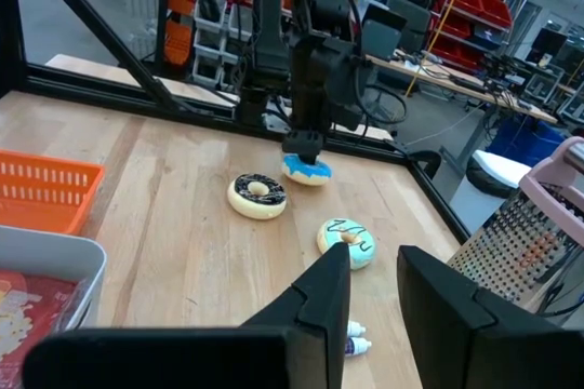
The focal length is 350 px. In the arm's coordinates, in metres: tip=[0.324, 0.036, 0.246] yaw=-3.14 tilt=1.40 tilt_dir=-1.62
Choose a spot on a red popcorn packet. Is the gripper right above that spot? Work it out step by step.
Red popcorn packet: at (29, 297)
Where the gripper would land: below the image
Error right in the image ≈ -0.193 m
Error up in the image ≈ 0.094 m
Image right, in the arm's axes = (cos(yaw), sin(yaw)) = (cos(-3.14), sin(-3.14)) = (-1.000, -0.002)
Image up, in the arm's axes = (-sin(yaw), cos(yaw)) = (0.002, -1.000)
Move = error right × image right + error up × image up = -0.193 × (-1.000, -0.002) + 0.094 × (0.002, -1.000) = (0.193, -0.094) m
Goal = tip + move = (0.324, 0.036) + (0.193, -0.094) = (0.517, -0.058) m
Length of the move = √(0.193² + (-0.094)²) = 0.215 m
Lined up (within 0.02 m)? 0.215 ≥ 0.02, so no
